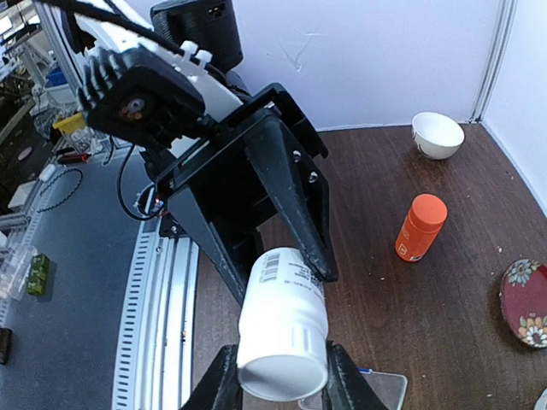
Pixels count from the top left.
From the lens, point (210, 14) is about 6.3 inches away.
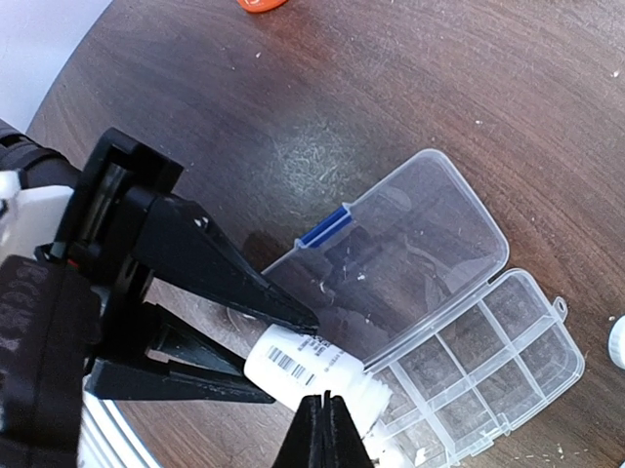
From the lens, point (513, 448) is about 5.0 inches away.
